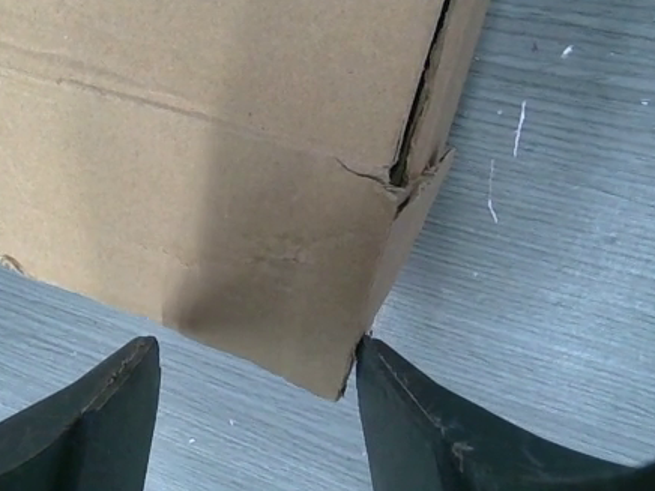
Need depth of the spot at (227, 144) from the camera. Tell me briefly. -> Estimated at 13.0 cm.
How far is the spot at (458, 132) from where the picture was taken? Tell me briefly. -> Looks like 19.8 cm.
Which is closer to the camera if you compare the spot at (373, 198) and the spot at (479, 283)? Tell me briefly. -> The spot at (373, 198) is the nearer one.
